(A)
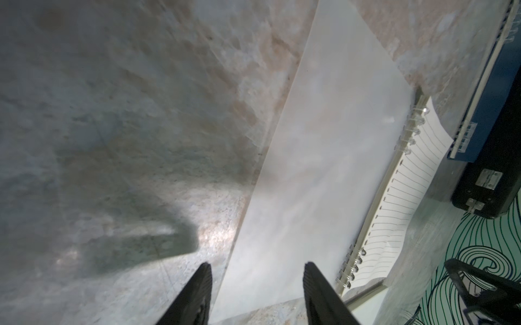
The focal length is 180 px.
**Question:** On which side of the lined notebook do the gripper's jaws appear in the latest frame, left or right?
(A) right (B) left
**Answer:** (B)

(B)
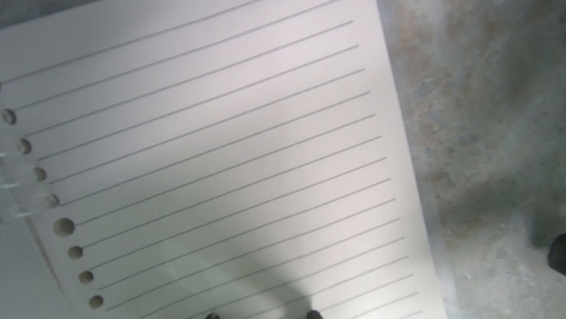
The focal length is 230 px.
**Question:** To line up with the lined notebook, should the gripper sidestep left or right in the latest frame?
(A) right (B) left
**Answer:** (B)

